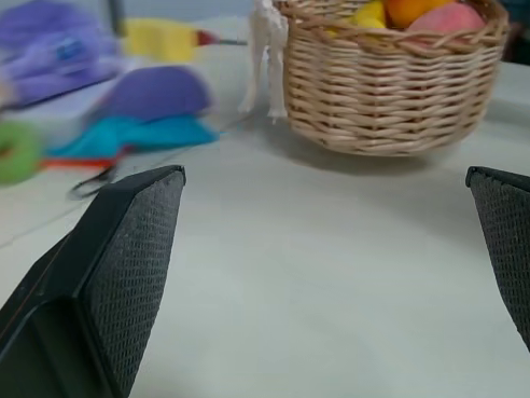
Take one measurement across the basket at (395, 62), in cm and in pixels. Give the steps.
Real span ~ 16.1 cm
Edges: (283, 62), (499, 62)
Span in the image = 499 - 283 = 216 px
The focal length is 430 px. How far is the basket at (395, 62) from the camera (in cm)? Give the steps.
Depth = focal length * real span / span in the image = 430 * 16.1 / 216 = 32.1 cm
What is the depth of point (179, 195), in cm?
10.0
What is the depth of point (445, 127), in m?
0.320
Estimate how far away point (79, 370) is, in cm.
6.1
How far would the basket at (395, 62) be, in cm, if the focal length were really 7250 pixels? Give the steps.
Depth = focal length * real span / span in the image = 7250 * 16.1 / 216 = 540.4 cm
